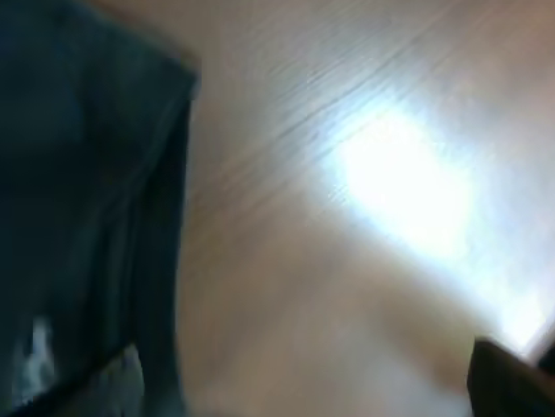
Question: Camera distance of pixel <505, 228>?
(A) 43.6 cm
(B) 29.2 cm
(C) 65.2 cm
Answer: B

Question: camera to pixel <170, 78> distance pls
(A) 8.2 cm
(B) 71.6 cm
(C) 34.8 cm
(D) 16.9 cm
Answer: D

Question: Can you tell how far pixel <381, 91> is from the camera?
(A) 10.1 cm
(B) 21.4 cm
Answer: B

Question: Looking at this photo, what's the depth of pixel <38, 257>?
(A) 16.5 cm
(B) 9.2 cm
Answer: A

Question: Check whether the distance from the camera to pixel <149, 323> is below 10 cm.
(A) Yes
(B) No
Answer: B

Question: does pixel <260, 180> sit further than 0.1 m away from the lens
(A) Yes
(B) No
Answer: A

